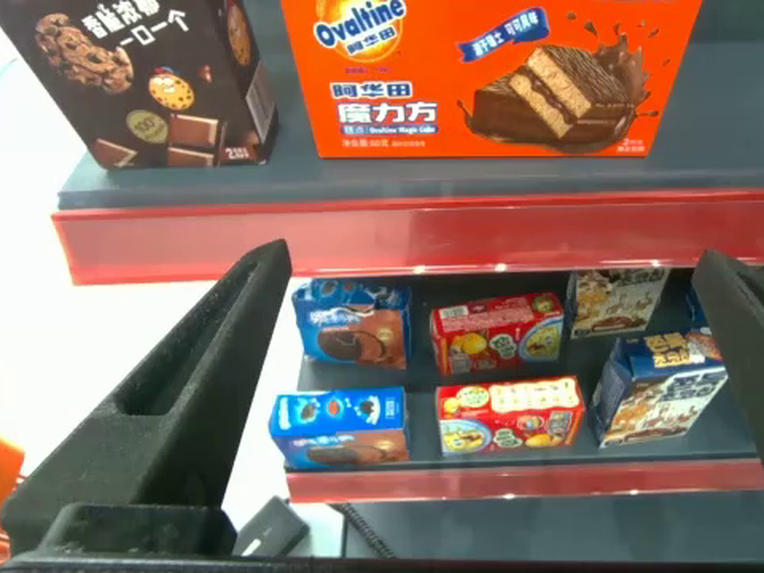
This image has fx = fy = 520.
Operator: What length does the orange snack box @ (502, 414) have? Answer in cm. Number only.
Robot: 11.9
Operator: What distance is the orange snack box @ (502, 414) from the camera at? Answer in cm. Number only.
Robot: 43.0
